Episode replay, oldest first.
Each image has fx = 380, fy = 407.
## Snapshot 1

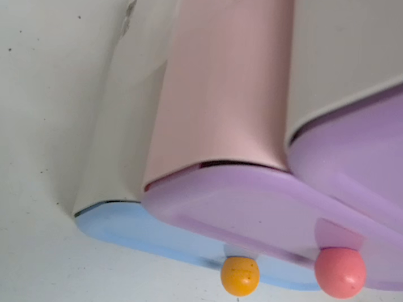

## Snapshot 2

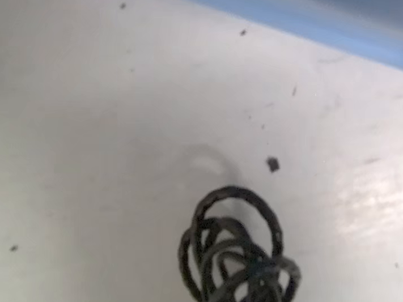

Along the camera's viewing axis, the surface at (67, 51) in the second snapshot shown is 9 centimetres out.
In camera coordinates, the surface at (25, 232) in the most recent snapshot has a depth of 10 centimetres.
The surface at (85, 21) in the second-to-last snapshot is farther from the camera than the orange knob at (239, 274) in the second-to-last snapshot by 4 centimetres.
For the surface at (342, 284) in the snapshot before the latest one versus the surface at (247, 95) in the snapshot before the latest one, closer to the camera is the surface at (247, 95) in the snapshot before the latest one.
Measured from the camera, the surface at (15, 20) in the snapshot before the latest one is 23 centimetres away.
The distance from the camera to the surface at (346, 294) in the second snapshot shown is 10 centimetres.
